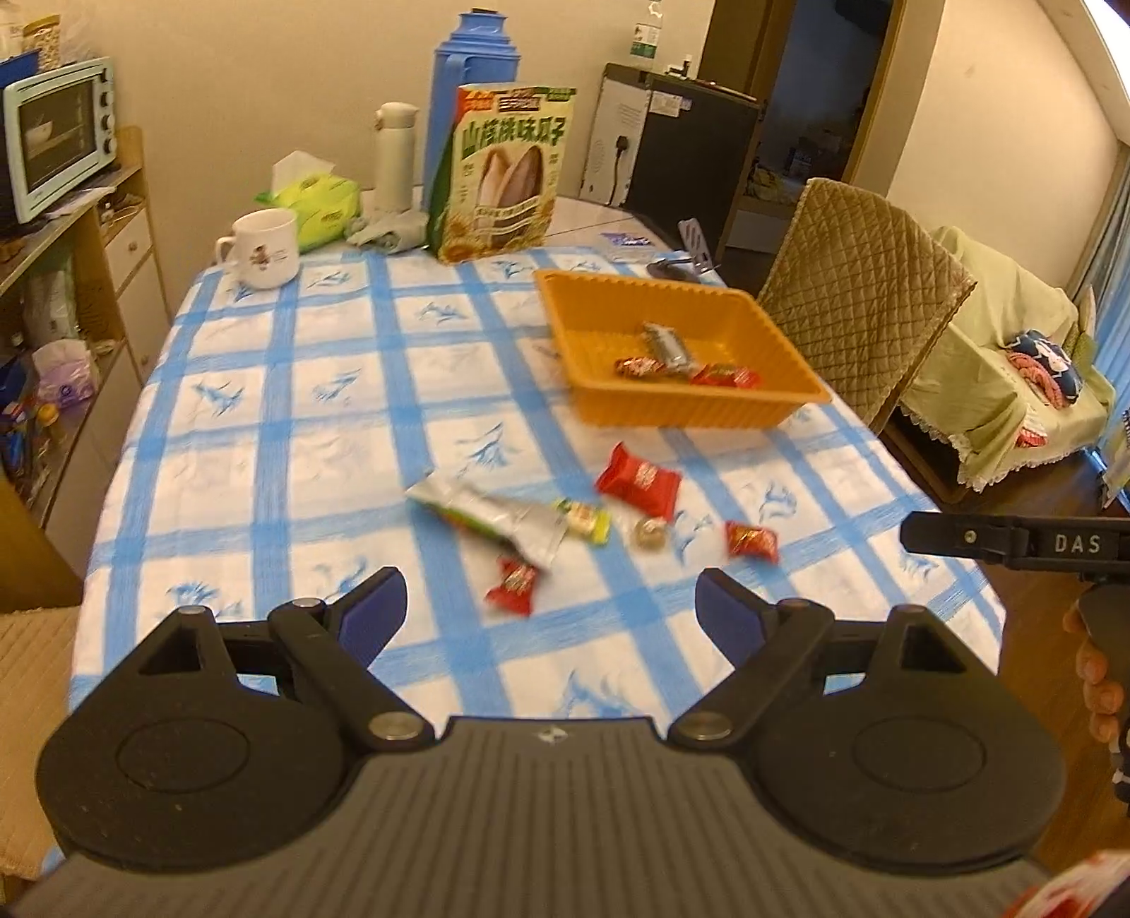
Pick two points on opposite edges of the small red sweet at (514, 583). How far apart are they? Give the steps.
Actual size ≈ 3.2 cm
Endpoints: (506, 610), (522, 563)
Size in pixels = sqrt((522 - 506)^2 + (610 - 563)^2) = 50 px
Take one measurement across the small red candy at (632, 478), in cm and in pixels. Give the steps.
Actual size ≈ 6.2 cm
Endpoints: (608, 466), (676, 500)
Size in pixels = sqrt((676 - 608)^2 + (500 - 466)^2) = 76 px
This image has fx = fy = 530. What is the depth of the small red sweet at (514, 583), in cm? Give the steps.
Depth = focal length * actual size / size in pixels = 530 * 3.2 / 50 = 33.9 cm
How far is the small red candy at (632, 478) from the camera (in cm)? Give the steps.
Depth = focal length * actual size / size in pixels = 530 * 6.2 / 76 = 43.2 cm
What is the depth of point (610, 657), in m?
0.32
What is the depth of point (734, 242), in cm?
324.3
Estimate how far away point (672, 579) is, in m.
0.37
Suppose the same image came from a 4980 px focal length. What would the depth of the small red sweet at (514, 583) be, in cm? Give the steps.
Depth = focal length * actual size / size in pixels = 4980 * 3.2 / 50 = 318.7 cm
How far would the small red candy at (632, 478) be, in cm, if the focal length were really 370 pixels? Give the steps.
Depth = focal length * actual size / size in pixels = 370 * 6.2 / 76 = 30.2 cm
